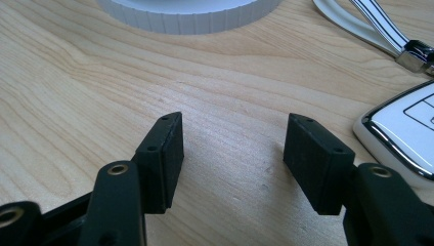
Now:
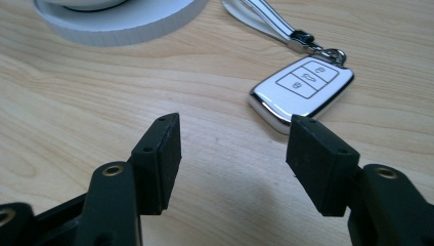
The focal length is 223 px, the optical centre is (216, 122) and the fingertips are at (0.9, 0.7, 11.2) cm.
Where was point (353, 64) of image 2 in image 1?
out of view
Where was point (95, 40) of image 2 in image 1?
[153, 24]
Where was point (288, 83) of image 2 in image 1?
[420, 115]
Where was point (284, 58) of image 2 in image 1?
[392, 76]
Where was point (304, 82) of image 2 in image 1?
out of view
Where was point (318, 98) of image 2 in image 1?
out of view
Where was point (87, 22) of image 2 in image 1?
[149, 1]
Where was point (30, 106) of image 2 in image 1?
[70, 97]
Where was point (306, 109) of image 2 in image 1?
out of view
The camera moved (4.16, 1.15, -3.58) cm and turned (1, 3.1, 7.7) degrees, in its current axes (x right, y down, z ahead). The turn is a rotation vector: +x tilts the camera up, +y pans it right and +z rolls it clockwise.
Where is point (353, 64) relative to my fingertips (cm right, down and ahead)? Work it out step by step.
Same point in image 1: out of view, so can't triangulate
Depth by eye ≈ 17.3 cm
Right of the camera = (x − centre x) × depth / focal length = (353 − 216) × 17.3 / 223 = 10.6 cm
Down from the camera = (y − centre y) × depth / focal length = (64 − 122) × 17.3 / 223 = -4.5 cm
From the fingertips = (right, down, depth) − fingertips = (10.6, -4.5, 17.3) − (0.9, 0.7, 11.2) = (9.7, -5.2, 6.1) cm
Between the fingers? no
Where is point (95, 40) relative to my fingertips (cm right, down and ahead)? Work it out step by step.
Same point in image 1: (153, 24)
Lens distortion: small
With the camera's turn undone = (153, 24) rotated by (-1, -3.1, -7.7) degrees = (128, 37)
Disparity in x = 128 − 95 = 33 px
Pixels from centre = 128 − 216 = -88 px
Depth = (focal length × move right − pixels from centre × move ahead) / disparity = (223 × 4.16 − (-88) × (-3.58)) / 33 = (927.68 − 315.04) / 33 = 612.64 / 33 = 18.6 cm
Right of the camera = (x − centre x) × depth / focal length = (95 − 216) × 18.6 / 223 = -10.1 cm
Down from the camera = (y − centre y) × depth / focal length = (40 − 122) × 18.6 / 223 = -6.8 cm
From the fingertips = (right, down, depth) − fingertips = (-10.1, -6.8, 18.6) − (0.9, 0.7, 11.2) = (-11.0, -7.5, 7.4) cm
Between the fingers? no
